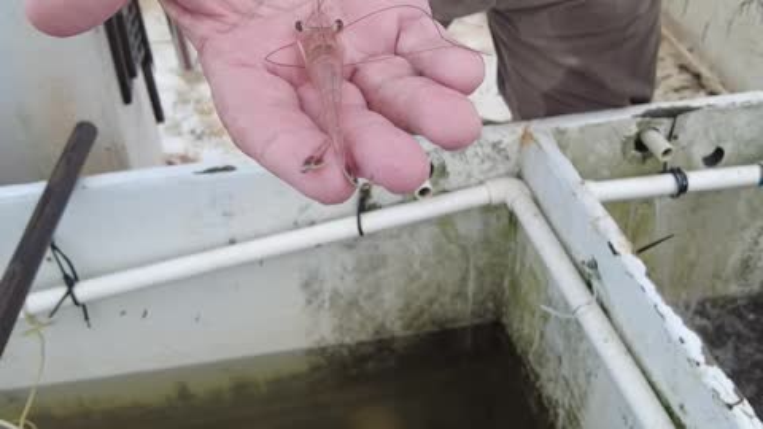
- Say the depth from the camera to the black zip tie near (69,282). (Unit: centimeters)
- 190.7 cm from the camera.
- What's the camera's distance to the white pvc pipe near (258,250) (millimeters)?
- I'd say 1913 mm.
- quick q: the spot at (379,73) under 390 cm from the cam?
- Yes.
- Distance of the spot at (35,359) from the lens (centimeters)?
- It's 201.6 cm away.
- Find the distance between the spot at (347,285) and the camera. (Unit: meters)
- Close to 2.056 m.
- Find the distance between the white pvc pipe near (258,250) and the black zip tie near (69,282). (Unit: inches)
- roughly 11.3 in
